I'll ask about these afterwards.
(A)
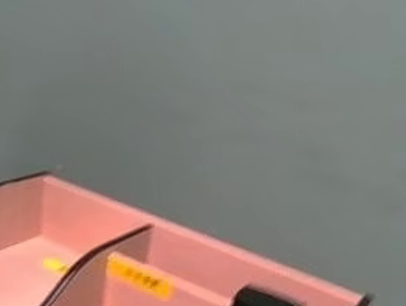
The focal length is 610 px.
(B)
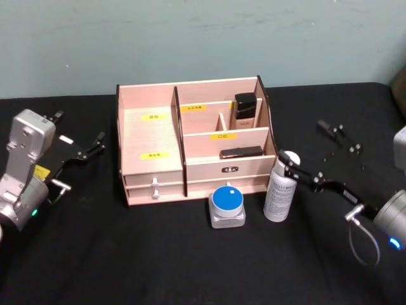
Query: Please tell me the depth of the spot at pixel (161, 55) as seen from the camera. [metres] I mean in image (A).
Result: 0.620 m
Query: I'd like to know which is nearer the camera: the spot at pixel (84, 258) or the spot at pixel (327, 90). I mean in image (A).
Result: The spot at pixel (84, 258)
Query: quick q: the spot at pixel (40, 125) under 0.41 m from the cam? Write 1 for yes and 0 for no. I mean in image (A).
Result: 0
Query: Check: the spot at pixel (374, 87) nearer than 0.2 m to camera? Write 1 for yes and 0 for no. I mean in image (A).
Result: 0
